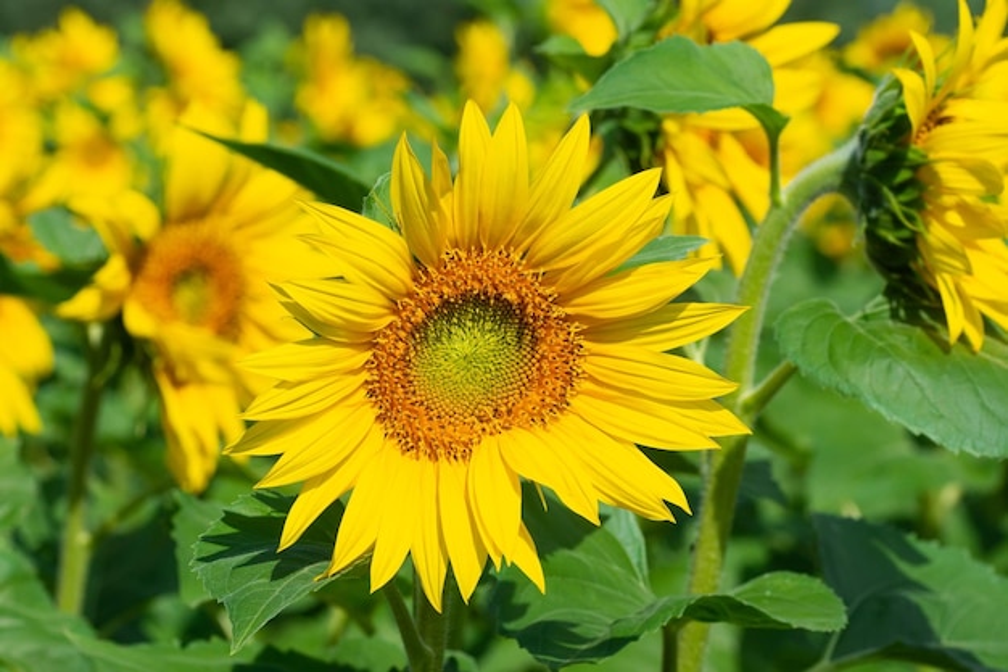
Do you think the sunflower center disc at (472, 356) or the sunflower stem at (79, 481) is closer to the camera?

sunflower center disc

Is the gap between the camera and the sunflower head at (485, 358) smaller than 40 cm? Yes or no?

no

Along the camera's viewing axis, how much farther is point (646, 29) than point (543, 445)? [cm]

18.8

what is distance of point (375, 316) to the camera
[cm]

83.5

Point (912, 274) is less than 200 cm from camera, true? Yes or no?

yes

